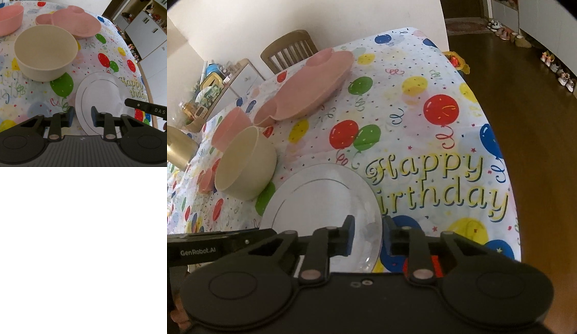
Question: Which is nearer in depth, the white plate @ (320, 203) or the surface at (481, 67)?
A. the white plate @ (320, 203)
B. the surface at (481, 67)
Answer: A.

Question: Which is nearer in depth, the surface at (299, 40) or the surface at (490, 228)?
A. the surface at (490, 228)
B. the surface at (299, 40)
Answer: A.

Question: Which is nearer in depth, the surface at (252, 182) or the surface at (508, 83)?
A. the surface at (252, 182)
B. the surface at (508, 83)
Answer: A.

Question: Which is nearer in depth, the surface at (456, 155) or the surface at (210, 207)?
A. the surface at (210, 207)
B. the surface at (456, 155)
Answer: B.

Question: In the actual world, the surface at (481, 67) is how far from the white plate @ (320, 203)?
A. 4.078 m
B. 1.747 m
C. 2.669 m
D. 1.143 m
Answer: B.

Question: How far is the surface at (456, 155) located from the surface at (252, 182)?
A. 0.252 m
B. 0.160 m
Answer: A.

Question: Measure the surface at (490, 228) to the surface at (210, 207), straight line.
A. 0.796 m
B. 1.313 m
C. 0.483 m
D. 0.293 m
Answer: C.

